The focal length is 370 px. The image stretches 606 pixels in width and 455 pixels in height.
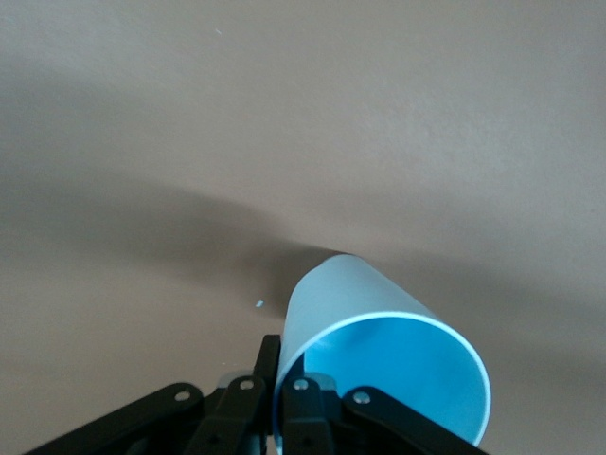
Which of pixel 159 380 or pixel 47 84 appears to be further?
pixel 159 380

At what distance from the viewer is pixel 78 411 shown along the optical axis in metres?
0.36

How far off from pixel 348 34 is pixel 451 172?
14.4cm

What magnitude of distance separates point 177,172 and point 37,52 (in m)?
0.13

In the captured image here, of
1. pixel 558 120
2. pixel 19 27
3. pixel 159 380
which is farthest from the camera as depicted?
pixel 159 380

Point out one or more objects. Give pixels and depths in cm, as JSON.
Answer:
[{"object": "brighter blue cup", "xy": [384, 356], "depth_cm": 19.6}]

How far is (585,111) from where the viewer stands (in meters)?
0.32

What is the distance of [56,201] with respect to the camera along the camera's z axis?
29.6cm

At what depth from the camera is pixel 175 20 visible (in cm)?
26.7

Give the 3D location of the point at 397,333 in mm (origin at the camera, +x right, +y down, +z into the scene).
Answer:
(49, 54, 196)

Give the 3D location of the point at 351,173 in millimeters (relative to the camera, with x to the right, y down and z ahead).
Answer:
(39, -49, 315)

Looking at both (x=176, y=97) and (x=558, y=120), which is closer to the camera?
(x=176, y=97)

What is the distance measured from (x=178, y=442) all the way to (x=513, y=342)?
384 millimetres

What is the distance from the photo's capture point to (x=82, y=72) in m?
0.27

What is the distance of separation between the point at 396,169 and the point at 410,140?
2.6 cm

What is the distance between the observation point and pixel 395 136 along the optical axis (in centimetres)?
30.9

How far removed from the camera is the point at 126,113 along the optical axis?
0.28 meters

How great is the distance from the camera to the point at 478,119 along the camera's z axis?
313 millimetres
